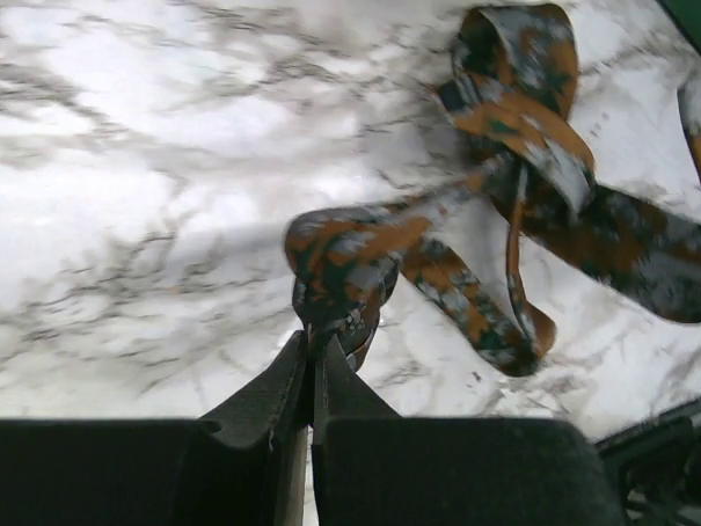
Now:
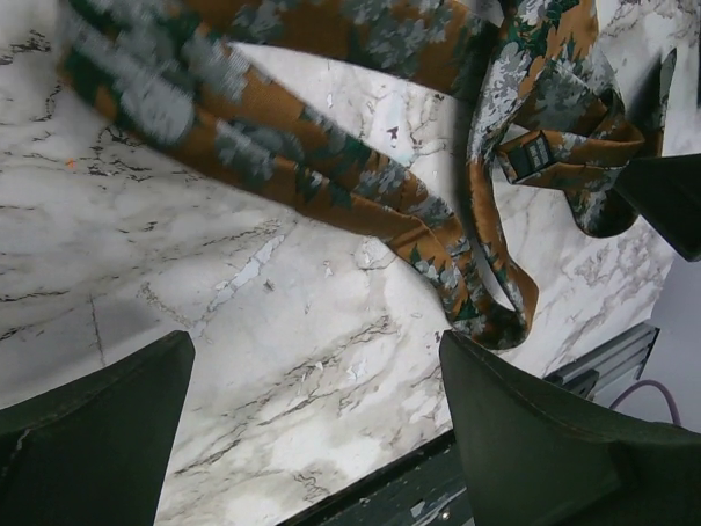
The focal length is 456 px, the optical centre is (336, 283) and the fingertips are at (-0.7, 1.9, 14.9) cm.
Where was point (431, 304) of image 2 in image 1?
[457, 344]
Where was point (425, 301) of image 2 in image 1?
[451, 344]
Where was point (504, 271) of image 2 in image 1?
[520, 304]
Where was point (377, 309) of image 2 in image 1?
[402, 356]
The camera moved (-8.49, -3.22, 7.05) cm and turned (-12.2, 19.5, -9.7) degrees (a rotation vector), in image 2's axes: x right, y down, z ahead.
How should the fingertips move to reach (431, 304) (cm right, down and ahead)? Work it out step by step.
Match in image 1: (457, 344)
Lens distortion: small
With the camera's turn undone = (457, 344) rotated by (12.2, -19.5, 9.7) degrees = (295, 251)
Disparity in x = 295 - 431 = -136 px
Pixels from centre = 295 - 336 = -41 px
Depth = (focal length * move right - pixels from centre * move ahead) / disparity = (456 * (-8.49) - (-41) * 7.05) / (-136) = (-3871.44 - (-289.05)) / (-136) = -3582.39 / (-136) = 26.3 cm
Right of the camera = (x - centre x) * depth / focal length = (431 - 336) * 26.3 / 456 = 5.5 cm
Down from the camera = (y - centre y) * depth / focal length = (304 - 283) * 26.3 / 456 = 1.2 cm
Offset = (right, down, depth) - fingertips = (5.5, 1.2, 26.3) - (-0.7, 1.9, 14.9) = (6.2, -0.7, 11.4) cm
Would the fingertips close on that exact spot? no
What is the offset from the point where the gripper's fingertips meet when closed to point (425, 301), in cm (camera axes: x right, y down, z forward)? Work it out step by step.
Match in image 1: (451, 344)
Lens distortion: small
With the camera's turn undone = (451, 344) rotated by (12.2, -19.5, 9.7) degrees = (290, 251)
Disparity in x = 290 - 425 = -135 px
Pixels from centre = 290 - 336 = -46 px
Depth = (focal length * move right - pixels from centre * move ahead) / disparity = (456 * (-8.49) - (-46) * 7.05) / (-135) = (-3871.44 - (-324.3)) / (-135) = -3547.14 / (-135) = 26.3 cm
Right of the camera = (x - centre x) * depth / focal length = (425 - 336) * 26.3 / 456 = 5.1 cm
Down from the camera = (y - centre y) * depth / focal length = (301 - 283) * 26.3 / 456 = 1.0 cm
Offset = (right, down, depth) - fingertips = (5.1, 1.0, 26.3) - (-0.7, 1.9, 14.9) = (5.8, -0.9, 11.4) cm
Would the fingertips close on that exact spot? no
